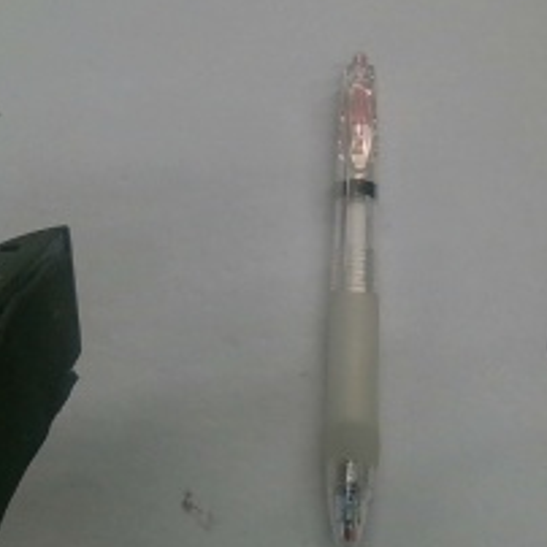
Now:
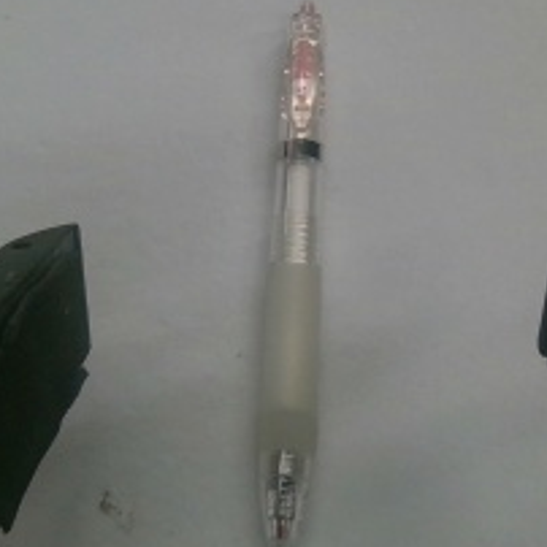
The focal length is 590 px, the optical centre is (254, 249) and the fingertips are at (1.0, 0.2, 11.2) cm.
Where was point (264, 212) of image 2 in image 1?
[323, 245]
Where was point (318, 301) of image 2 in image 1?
[376, 326]
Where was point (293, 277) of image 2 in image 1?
[354, 304]
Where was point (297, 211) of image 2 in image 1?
[355, 244]
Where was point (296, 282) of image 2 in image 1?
[356, 309]
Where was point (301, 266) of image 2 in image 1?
[361, 294]
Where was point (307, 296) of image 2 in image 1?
[367, 321]
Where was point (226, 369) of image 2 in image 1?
[290, 386]
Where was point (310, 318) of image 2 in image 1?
[369, 341]
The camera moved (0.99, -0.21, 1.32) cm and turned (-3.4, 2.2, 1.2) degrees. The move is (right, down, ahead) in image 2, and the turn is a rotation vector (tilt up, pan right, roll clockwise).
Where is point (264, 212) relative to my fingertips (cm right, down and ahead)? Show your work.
In image 1: (323, 245)
Lens distortion: small
Corrected for the turn = (323, 245) rotated by (3.4, -2.2, -1.2) degrees = (300, 209)
Disparity in x = 300 - 264 = 36 px
Pixels from centre = 300 - 254 = 46 px
Depth = (focal length · move right - pixels from centre · move ahead) / disparity = (590 · 0.99 - 46 · 1.32) / 36 = (584.1 - 60.72) / 36 = 523.38 / 36 = 14.5 cm
Right of the camera = (x - centre x) · depth / focal length = (264 - 254) · 14.5 / 590 = 0.2 cm
Down from the camera = (y - centre y) · depth / focal length = (212 - 249) · 14.5 / 590 = -0.9 cm
Offset = (right, down, depth) - fingertips = (0.2, -0.9, 14.5) - (1.0, 0.2, 11.2) = (-0.8, -1.1, 3.3) cm
Would the fingertips close on that exact spot? no
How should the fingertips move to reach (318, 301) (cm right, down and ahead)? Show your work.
In image 1: (376, 326)
Lens distortion: small
Corrected for the turn = (376, 326) rotated by (3.4, -2.2, -1.2) degrees = (353, 288)
Disparity in x = 353 - 318 = 35 px
Pixels from centre = 353 - 254 = 99 px
Depth = (focal length · move right - pixels from centre · move ahead) / disparity = (590 · 0.99 - 99 · 1.32) / 35 = (584.1 - 130.68) / 35 = 453.42 / 35 = 13.0 cm
Right of the camera = (x - centre x) · depth / focal length = (318 - 254) · 13.0 / 590 = 1.4 cm
Down from the camera = (y - centre y) · depth / focal length = (301 - 249) · 13.0 / 590 = 1.1 cm
Offset = (right, down, depth) - fingertips = (1.4, 1.1, 13.0) - (1.0, 0.2, 11.2) = (0.4, 0.9, 1.8) cm
Would the fingertips close on that exact spot? maybe
